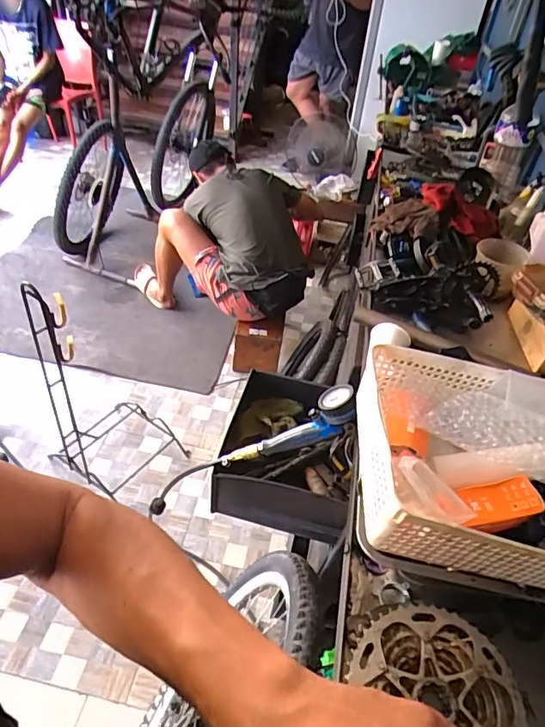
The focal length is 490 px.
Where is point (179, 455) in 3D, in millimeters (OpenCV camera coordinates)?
(-332, 326, 1762)

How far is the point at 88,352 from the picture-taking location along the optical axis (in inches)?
80.32

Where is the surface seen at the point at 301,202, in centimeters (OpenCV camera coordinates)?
(12.1, -68.0, 208.7)

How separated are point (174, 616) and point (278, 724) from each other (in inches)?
3.58

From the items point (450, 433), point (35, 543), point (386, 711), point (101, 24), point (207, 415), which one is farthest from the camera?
point (207, 415)

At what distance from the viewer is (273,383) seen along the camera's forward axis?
111.3 centimetres

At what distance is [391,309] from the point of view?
3.480 feet

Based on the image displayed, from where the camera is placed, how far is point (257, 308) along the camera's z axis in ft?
6.218

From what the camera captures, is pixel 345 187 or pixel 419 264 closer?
pixel 419 264

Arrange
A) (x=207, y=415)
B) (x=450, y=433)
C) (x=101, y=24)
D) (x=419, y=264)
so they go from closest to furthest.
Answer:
1. (x=450, y=433)
2. (x=419, y=264)
3. (x=101, y=24)
4. (x=207, y=415)

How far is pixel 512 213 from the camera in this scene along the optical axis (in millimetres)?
1303

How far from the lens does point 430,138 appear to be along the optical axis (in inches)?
74.46

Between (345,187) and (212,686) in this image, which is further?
(345,187)

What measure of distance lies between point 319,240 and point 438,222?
137.0 centimetres

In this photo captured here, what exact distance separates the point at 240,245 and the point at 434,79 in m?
1.263

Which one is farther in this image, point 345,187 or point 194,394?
point 345,187

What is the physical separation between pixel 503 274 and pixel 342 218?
148.0cm

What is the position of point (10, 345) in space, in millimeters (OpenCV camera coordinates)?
(-1082, -76, 2045)

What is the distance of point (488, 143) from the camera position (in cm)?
140.8

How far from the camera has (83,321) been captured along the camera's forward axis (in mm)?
2115

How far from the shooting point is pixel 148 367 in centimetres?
207.2

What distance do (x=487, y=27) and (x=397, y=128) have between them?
2.345 feet

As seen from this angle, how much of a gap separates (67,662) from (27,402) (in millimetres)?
1093
